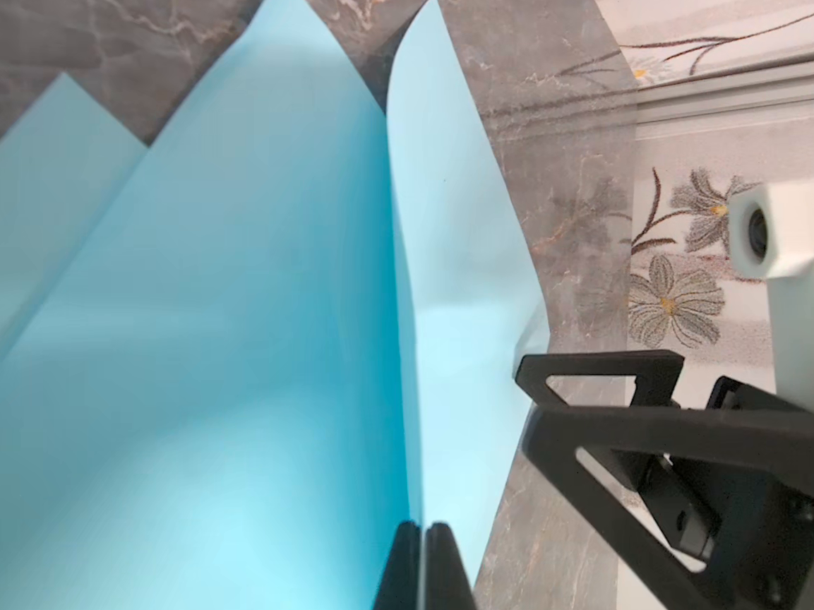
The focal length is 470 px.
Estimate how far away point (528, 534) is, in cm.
27.6
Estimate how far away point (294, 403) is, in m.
0.120
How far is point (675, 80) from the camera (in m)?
0.495
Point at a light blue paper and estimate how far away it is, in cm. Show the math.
Position in the image: (472, 306)
Edges: (458, 61), (486, 543)
Apparent span = √((486 - 458)² + (543 - 61)²) = 483 px
True span ≈ 20.1 cm
Distance = focal length · true span / apparent span = 470 · 20.1 / 483 = 19.6 cm
